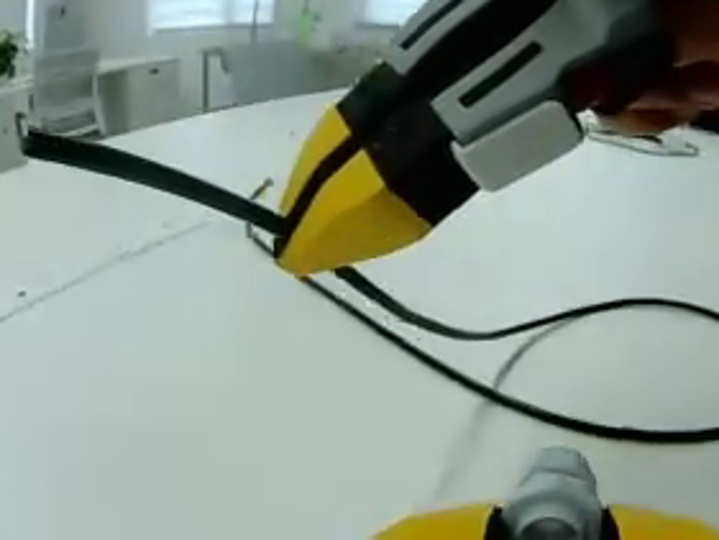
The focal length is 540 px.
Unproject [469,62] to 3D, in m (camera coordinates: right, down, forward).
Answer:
(0.033, -0.069, 0.168)

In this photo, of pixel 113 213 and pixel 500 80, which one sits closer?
pixel 500 80

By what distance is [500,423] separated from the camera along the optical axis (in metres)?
0.308

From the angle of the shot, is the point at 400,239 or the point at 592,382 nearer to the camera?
the point at 400,239

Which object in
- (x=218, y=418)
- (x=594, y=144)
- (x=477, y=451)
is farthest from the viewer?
(x=594, y=144)

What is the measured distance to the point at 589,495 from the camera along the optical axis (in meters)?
0.109

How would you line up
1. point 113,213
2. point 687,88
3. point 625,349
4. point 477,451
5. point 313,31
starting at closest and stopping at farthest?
point 687,88 < point 477,451 < point 625,349 < point 113,213 < point 313,31

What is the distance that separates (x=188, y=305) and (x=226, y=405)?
14.2 cm

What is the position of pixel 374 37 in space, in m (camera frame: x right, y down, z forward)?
(0.020, -1.327, 2.941)

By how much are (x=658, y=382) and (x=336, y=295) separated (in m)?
0.266

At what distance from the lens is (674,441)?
0.887ft

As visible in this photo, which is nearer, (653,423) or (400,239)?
(400,239)

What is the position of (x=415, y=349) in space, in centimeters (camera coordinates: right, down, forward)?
(3.9, 5.6, 38.1)

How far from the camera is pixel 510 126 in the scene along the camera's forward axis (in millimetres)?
130

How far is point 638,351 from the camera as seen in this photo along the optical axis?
35.9 cm

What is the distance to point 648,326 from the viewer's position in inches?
15.38

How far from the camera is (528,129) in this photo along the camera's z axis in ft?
0.428

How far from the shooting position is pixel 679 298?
1.404ft

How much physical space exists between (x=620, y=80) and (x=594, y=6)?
23 millimetres

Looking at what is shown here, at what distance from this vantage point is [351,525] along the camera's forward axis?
0.814 ft

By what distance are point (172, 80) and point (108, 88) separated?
0.473 m

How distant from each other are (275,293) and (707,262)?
1.464 feet

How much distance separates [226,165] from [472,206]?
1.352 feet
